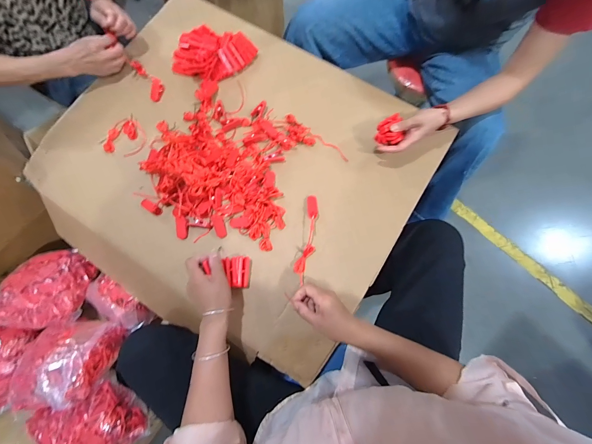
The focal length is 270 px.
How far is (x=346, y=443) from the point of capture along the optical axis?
28.0 centimetres

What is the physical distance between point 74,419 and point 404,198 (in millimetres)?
839

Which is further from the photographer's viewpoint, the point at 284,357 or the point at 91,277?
the point at 91,277

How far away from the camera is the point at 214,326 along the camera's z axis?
46.4cm

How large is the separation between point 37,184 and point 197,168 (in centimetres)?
42.1

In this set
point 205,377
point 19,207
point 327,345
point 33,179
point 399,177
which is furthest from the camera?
point 19,207

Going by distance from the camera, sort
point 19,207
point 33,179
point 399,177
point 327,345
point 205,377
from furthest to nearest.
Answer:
point 19,207 → point 33,179 → point 399,177 → point 327,345 → point 205,377

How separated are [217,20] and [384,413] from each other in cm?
91.7

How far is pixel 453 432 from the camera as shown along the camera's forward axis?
10.53 inches

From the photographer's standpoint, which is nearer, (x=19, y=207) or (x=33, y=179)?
(x=33, y=179)

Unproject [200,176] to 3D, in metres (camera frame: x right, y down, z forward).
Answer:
(-0.192, -0.092, 0.549)

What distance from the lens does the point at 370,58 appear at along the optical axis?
84.1cm

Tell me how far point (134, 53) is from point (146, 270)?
565mm

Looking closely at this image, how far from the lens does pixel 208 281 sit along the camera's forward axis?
0.471 m

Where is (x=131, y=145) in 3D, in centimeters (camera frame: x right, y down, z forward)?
(-38.2, -17.7, 63.5)

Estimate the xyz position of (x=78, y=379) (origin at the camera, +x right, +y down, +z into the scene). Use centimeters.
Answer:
(-44.2, 32.0, 55.7)

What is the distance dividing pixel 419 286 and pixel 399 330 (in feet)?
0.340

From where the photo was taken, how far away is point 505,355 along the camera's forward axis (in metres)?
0.872

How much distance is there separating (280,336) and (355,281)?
0.610ft

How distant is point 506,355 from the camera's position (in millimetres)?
874

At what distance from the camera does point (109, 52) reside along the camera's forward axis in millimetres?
637

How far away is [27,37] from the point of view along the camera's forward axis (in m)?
0.674

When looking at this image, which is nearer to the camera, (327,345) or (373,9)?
(327,345)
